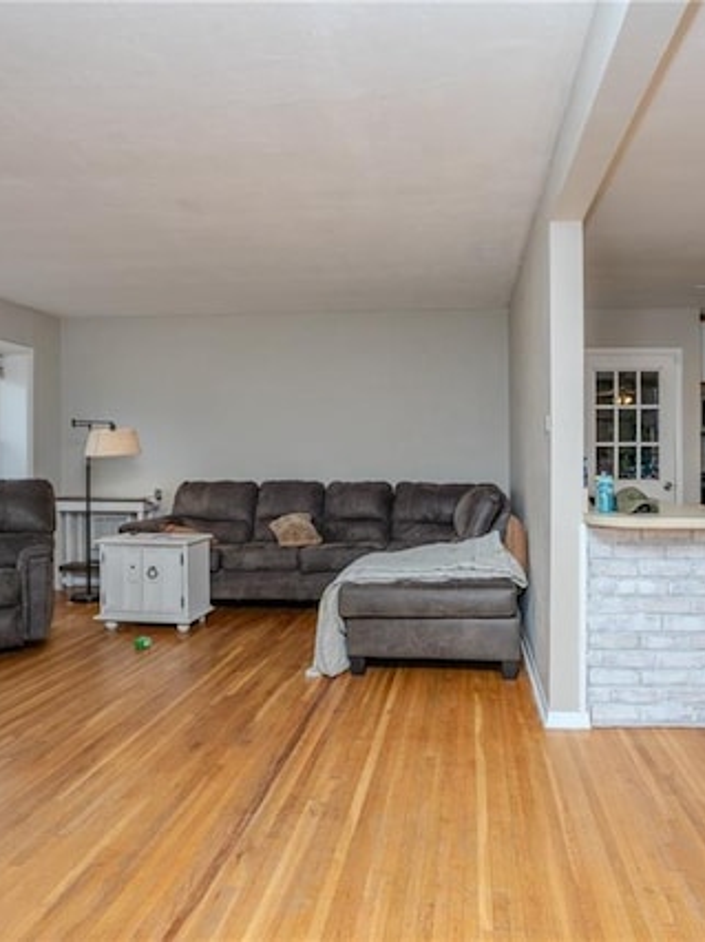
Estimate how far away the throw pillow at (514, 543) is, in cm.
403.5
